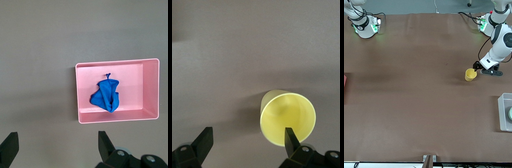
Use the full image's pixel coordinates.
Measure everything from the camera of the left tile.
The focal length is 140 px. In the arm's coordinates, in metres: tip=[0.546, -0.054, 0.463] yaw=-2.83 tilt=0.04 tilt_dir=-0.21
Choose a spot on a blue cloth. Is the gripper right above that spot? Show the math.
Blue cloth: pixel (106, 95)
Going straight down, the gripper lands at: (67, 87)
Error right in the image ~ 0.168 m
Error up in the image ~ -0.028 m
Image right, in the arm's axes = (cos(yaw), sin(yaw)) = (cos(-2.83), sin(-2.83)) = (-0.952, -0.307)
Image up, in the arm's axes = (-sin(yaw), cos(yaw)) = (0.307, -0.952)
Move = error right * image right + error up * image up = 0.168 * (-0.952, -0.307) + (-0.028) * (0.307, -0.952) = (-0.169, -0.025) m
Target = tip + move = (0.546, -0.054) + (-0.169, -0.025) = (0.377, -0.079) m
Distance to move = sqrt((-0.169)**2 + (-0.025)**2) = 0.171 m
Lined up (within 0.02 m)? 0.171 >= 0.02, so no
